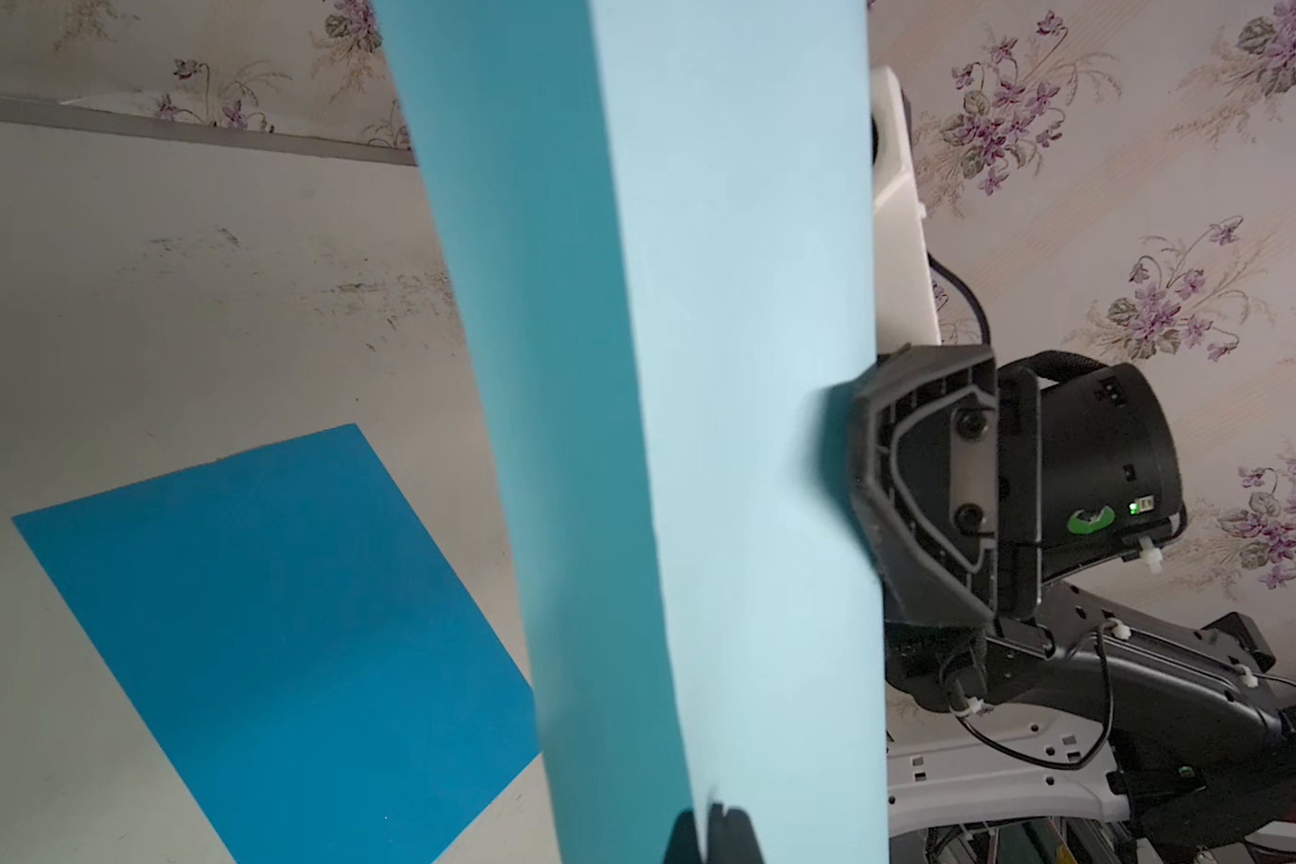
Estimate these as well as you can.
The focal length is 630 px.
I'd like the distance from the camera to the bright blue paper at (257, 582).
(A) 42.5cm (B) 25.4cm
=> (A) 42.5cm
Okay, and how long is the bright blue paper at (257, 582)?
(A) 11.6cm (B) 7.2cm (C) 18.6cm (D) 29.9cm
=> (D) 29.9cm
